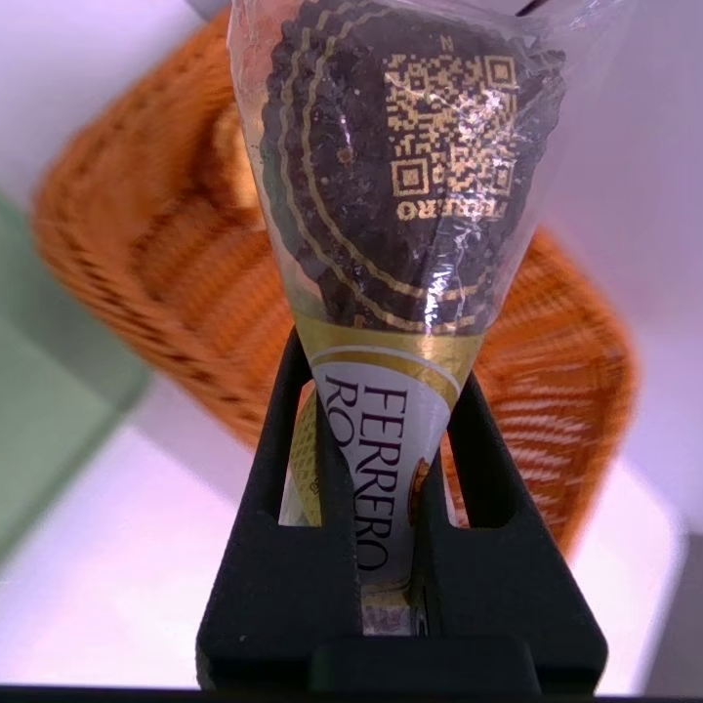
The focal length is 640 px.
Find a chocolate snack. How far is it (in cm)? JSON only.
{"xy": [414, 99], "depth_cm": 7.1}
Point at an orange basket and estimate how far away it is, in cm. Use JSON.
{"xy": [149, 226], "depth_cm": 31.2}
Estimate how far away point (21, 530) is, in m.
0.277
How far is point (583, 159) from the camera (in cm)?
28.6
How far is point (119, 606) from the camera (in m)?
0.294
